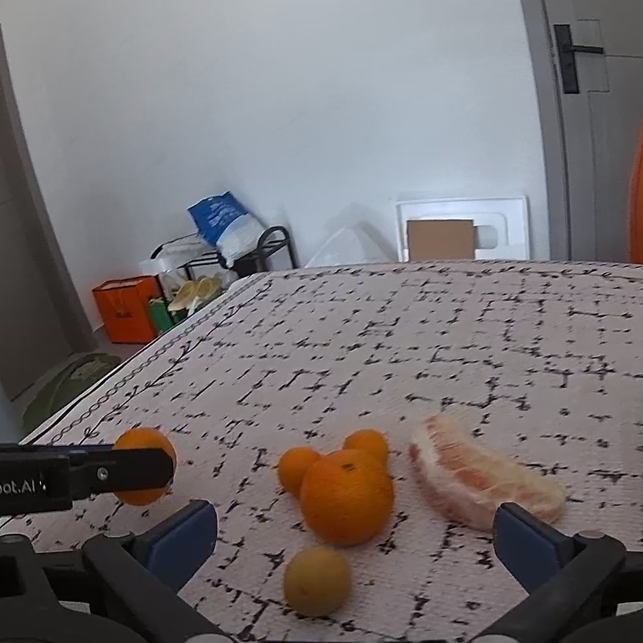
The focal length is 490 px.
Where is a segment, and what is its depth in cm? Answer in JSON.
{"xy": [482, 477], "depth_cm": 20.0}
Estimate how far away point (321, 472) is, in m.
0.203
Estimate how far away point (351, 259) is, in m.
1.637
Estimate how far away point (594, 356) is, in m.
0.283
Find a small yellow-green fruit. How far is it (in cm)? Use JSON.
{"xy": [316, 580], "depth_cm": 17.1}
